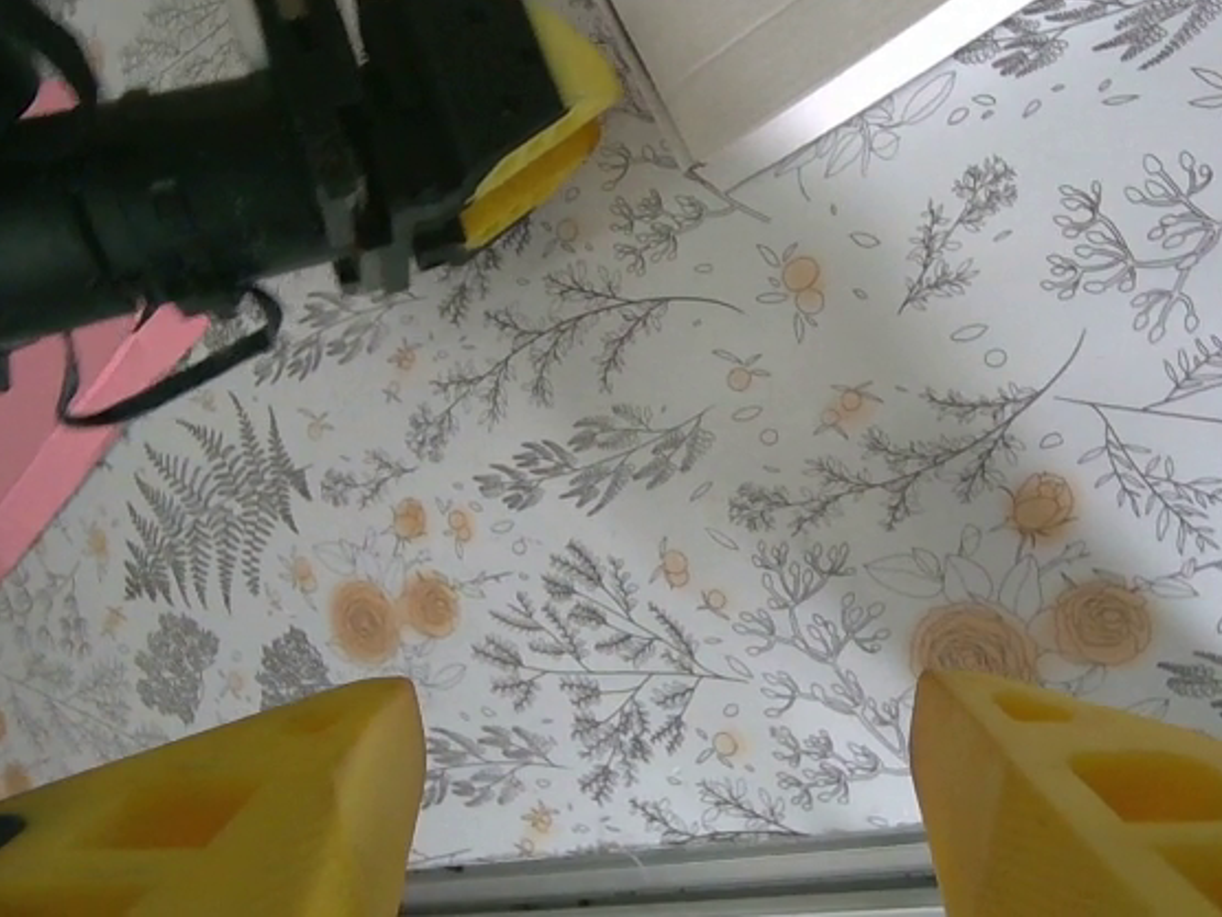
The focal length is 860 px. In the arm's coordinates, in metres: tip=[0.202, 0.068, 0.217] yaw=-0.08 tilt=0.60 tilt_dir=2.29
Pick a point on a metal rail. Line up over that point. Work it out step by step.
Metal rail: at (673, 878)
Where the gripper would land: (941, 476)
Error right in the picture ≈ -0.100 m
Error up in the picture ≈ -0.163 m
Picture right, in the arm's axes = (cos(yaw), sin(yaw)) = (cos(-0.08), sin(-0.08)) = (0.997, -0.080)
Picture up, in the arm's axes = (-sin(yaw), cos(yaw)) = (0.080, 0.997)
Move = error right × picture right + error up × picture up = -0.100 × (0.997, -0.080) + (-0.163) × (0.080, 0.997) = (-0.113, -0.155) m
New position = tip + move = (0.202, 0.068) + (-0.113, -0.155) = (0.089, -0.087) m
Length of the move = √((-0.113)² + (-0.155)²) = 0.192 m
Lined up before moving (within 0.02 m)? 0.192 ≥ 0.02, so no
